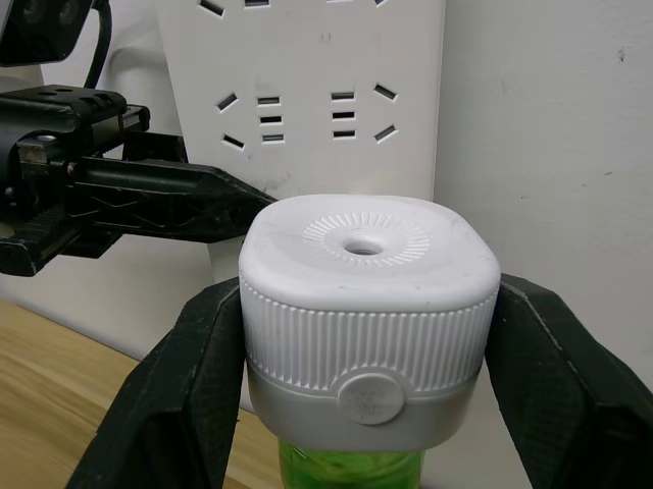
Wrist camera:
Pick the nearer of the point at [318, 133] and the point at [179, 359].
=> The point at [179, 359]
Find which of the heater at [369, 316] and the point at [59, 336] lies farther from the camera.
=> The point at [59, 336]
The point at [511, 312] or the point at [100, 324], farther from camera?
=> The point at [100, 324]
What's the z-distance of the point at [270, 127] from the camera? Measure in centimetres.
=> 13 cm
Checking: how far is the point at [554, 229] from my camera right now? Measure in centimetres.
=> 18 cm
